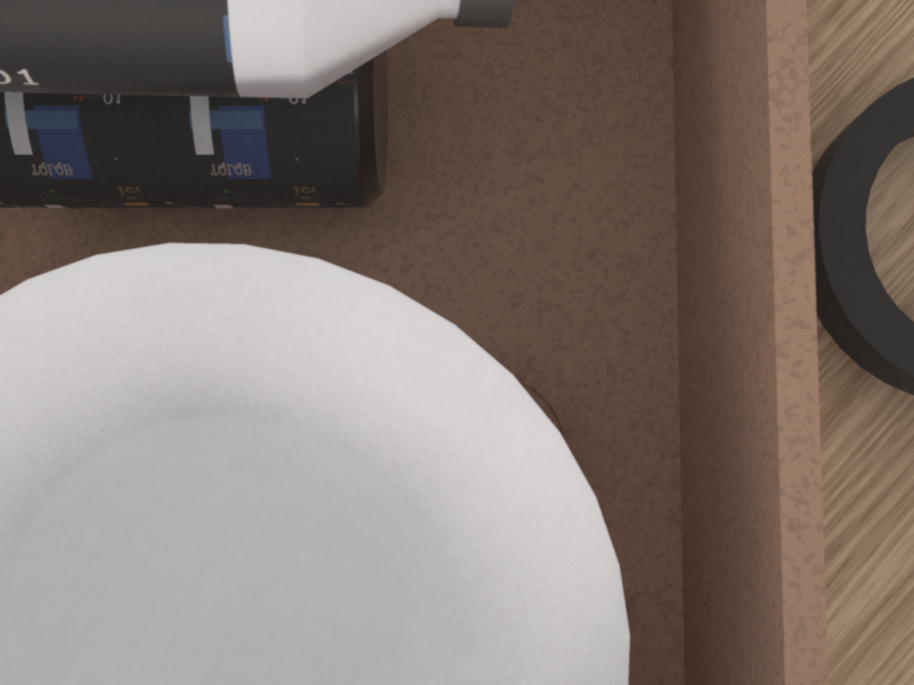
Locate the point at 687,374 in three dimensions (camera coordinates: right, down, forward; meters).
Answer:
(0.071, 0.010, 0.356)

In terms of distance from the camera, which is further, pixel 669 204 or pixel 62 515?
pixel 669 204

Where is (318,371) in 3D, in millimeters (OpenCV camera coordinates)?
(-31, 7, 262)

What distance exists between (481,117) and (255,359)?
15.1 centimetres

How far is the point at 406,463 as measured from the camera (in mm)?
267

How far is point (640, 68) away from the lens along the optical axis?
15.01 inches

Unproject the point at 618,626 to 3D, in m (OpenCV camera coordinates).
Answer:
(0.036, 0.064, 0.260)

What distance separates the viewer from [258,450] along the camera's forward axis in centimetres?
27.2

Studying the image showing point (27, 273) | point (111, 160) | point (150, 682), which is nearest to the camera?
point (150, 682)

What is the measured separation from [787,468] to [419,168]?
17.5cm

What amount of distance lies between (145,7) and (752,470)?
175 millimetres

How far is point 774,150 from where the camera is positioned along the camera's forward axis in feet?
0.847

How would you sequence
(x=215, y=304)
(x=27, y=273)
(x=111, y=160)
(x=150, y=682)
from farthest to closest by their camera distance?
(x=27, y=273)
(x=111, y=160)
(x=150, y=682)
(x=215, y=304)

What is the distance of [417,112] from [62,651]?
0.199 m

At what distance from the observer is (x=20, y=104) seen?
1.037 feet

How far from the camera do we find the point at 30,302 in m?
0.257

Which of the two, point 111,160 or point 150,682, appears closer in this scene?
point 150,682

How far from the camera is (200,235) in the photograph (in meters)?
0.377

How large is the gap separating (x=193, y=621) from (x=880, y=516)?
0.714 feet

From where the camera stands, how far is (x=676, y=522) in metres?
0.365

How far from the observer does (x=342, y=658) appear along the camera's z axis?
0.912ft

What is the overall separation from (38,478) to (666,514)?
0.190m
